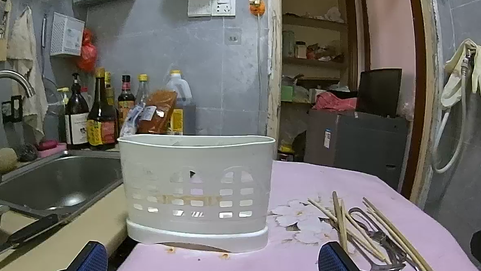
Q1. Tell me: right or left, which way does the steel sink at (62,183) have to move to be centred across the width of the photo? Answer in JSON.
A1. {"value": "right"}

Q2. With the gripper camera view in mind, would the white slotted utensil holder at (197,191) be narrower than 9.8 cm? Answer in JSON.
A2. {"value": false}

Q3. Along the camera's depth axis, is the white slotted utensil holder at (197,191) farther or closer than the steel sink at (62,183)? Answer in JSON.
A3. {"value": "closer"}

